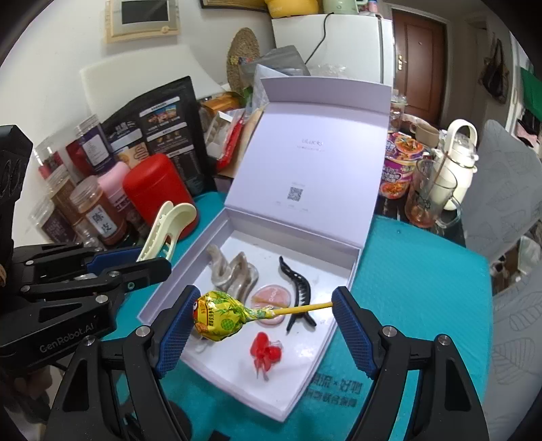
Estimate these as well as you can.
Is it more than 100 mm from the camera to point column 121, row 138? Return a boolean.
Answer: true
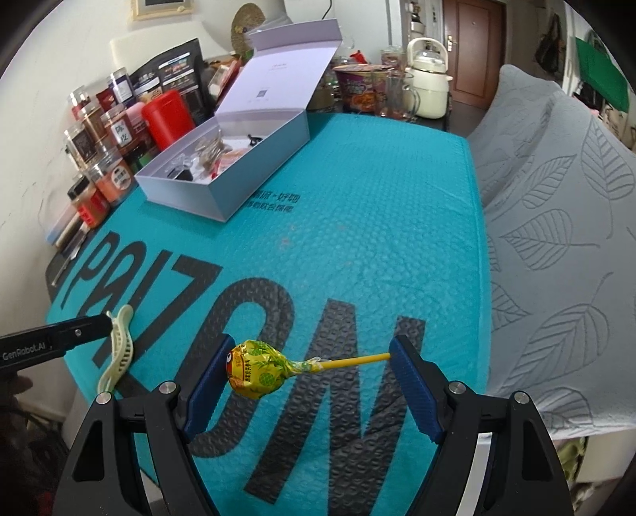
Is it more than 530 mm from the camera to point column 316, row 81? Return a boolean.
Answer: false
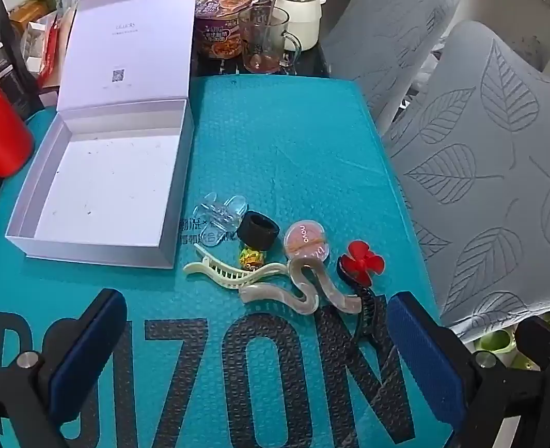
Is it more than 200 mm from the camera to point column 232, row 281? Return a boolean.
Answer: true
